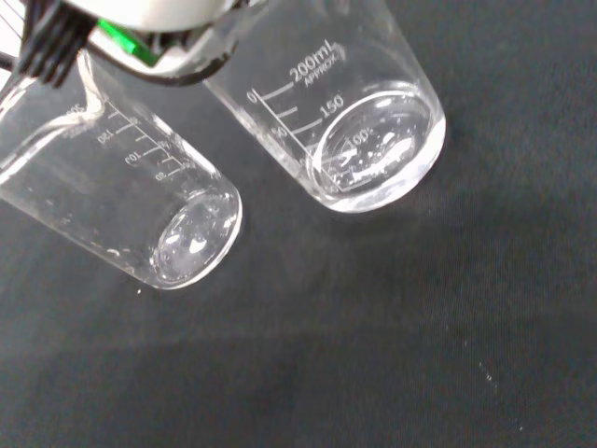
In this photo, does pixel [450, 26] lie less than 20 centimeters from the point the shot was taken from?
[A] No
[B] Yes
A
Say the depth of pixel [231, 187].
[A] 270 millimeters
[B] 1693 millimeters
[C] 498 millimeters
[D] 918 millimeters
A
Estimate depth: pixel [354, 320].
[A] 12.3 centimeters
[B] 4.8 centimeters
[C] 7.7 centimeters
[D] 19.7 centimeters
D
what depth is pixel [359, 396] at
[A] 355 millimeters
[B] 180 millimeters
B
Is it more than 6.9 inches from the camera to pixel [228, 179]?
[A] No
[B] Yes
B
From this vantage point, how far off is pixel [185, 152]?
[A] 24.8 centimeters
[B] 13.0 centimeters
A
